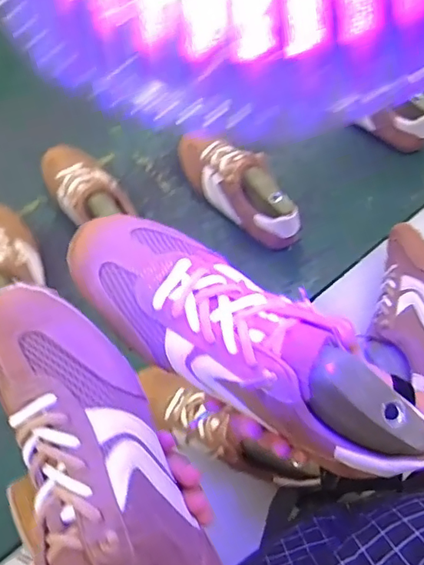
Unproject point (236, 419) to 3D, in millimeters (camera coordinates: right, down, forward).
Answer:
(17, 92, 340)

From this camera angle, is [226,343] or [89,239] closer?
[226,343]

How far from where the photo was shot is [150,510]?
289 millimetres

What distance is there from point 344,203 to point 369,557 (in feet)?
2.12

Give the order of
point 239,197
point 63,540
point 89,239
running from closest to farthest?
point 63,540 → point 89,239 → point 239,197

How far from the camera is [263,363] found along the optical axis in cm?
28.9

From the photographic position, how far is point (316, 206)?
0.84 m

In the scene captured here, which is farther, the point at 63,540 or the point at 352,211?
the point at 352,211

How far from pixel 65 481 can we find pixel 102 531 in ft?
0.12

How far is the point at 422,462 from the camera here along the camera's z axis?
307mm

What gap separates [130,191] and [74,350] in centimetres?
60.2

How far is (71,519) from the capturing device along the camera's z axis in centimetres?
27.4

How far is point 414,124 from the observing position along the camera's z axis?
0.85 meters

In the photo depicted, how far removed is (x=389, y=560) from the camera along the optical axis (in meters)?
0.28

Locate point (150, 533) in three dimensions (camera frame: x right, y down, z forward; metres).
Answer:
(-0.034, 0.140, 0.282)

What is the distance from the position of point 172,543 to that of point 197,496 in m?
0.04

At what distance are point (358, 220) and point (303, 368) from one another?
0.62 meters

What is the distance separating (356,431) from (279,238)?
493 mm

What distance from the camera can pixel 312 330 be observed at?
29.8 cm

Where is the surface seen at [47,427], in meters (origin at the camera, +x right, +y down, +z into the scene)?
(-0.092, 0.082, 0.289)

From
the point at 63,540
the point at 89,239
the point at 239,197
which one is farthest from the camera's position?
the point at 239,197

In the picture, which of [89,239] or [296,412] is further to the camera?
[89,239]

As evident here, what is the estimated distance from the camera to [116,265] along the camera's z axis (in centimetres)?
32.6
